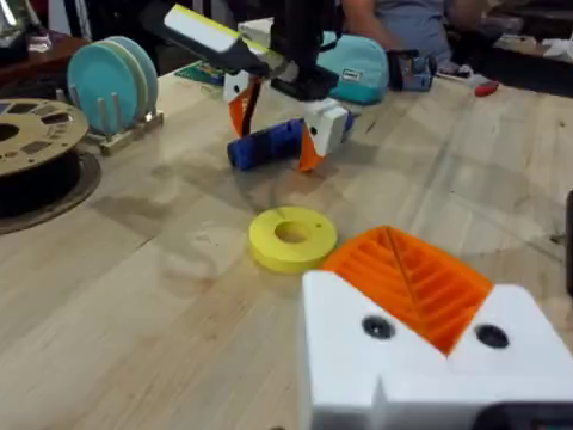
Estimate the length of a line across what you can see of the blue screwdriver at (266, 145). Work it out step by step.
Real span ≈ 4.2 cm
Edges: (262, 130), (272, 161)
Span in pixels = √((272 - 262)² + (161 - 130)²) = 33 px
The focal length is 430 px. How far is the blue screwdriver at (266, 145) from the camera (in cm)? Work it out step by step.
Distance = focal length × real span / span in pixels = 430 × 4.2 / 33 = 54.7 cm
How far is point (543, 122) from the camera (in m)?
0.725
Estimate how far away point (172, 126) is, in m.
0.658
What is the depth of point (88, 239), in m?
0.438
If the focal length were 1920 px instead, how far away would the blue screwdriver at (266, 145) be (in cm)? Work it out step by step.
Distance = focal length × real span / span in pixels = 1920 × 4.2 / 33 = 244.4 cm
